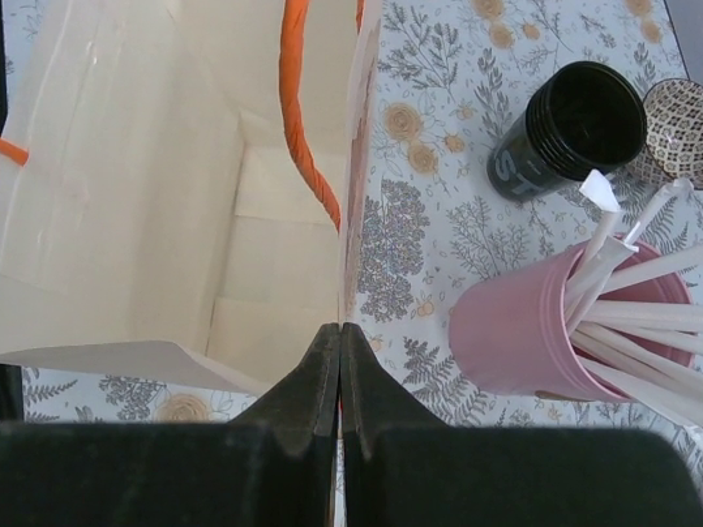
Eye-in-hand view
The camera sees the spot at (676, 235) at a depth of 54 cm.
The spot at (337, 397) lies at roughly 10 cm from the camera.
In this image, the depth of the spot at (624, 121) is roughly 42 cm.
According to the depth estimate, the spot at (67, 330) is 20 cm from the camera.
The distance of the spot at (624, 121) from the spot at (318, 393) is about 42 cm.
